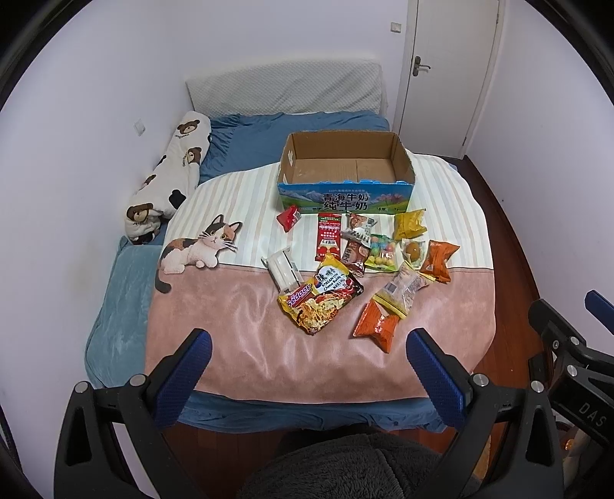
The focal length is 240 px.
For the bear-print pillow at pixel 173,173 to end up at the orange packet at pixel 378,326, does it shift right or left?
Right
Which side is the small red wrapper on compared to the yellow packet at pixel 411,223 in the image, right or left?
Left
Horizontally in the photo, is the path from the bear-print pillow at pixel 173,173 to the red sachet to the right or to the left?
Right
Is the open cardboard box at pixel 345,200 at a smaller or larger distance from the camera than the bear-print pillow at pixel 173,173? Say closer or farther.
Closer
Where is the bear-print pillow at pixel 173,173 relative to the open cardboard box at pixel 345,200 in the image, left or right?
Left
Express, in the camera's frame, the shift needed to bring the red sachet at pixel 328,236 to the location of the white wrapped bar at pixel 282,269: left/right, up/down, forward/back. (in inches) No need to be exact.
4 inches left, 3 inches down and 1 inch back
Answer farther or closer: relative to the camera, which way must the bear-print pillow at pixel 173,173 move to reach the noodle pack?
Closer
